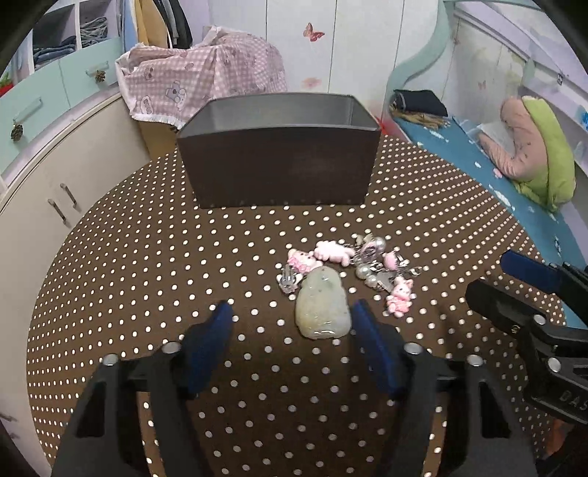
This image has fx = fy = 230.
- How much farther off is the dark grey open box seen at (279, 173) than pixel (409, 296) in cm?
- approximately 2.5 cm
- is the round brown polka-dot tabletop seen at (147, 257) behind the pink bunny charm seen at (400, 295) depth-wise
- yes
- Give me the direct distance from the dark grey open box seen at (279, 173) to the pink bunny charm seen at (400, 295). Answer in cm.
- approximately 11.5 cm
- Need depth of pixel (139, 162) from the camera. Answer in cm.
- approximately 80.0 cm
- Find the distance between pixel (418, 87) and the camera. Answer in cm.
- approximately 106.6 cm
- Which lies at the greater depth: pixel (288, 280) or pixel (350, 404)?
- pixel (288, 280)
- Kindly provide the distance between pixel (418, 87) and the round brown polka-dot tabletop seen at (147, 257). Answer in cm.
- approximately 168.4 cm
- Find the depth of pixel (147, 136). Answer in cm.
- approximately 76.0 cm
